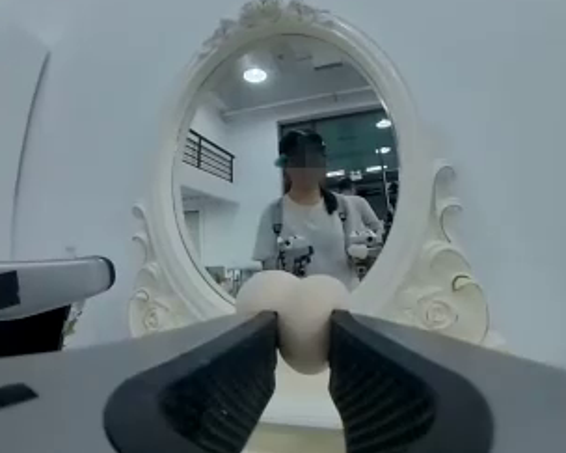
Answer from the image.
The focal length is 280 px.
Question: Find the distance between the spot at [419, 172] and the camera. Give it in inches.
Answer: 16.1 inches.

Question: The sponge @ [289, 297] to the spot at [207, 189], how far in inches?
Answer: 19.7 inches.

Question: At what distance from the camera does the sponge @ [289, 297] appear in inches?
Answer: 4.8 inches.

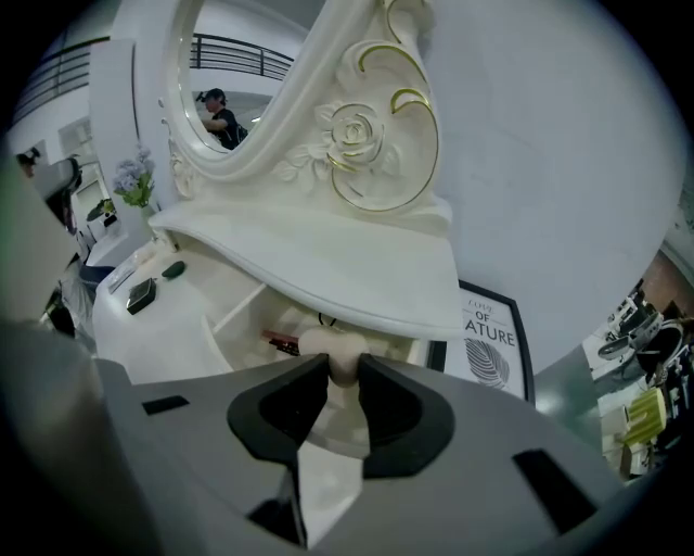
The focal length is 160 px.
Question: Find the distance between the overhanging shelf @ [326, 262] and the camera. Give it in inches.
Answer: 5.6 inches.

Question: The spot at [485, 254] to the overhanging shelf @ [326, 262], how far in inches?
Answer: 8.7 inches.

Question: At what distance from the camera does the spot at [232, 242] appear in inches?
Answer: 6.5 inches.

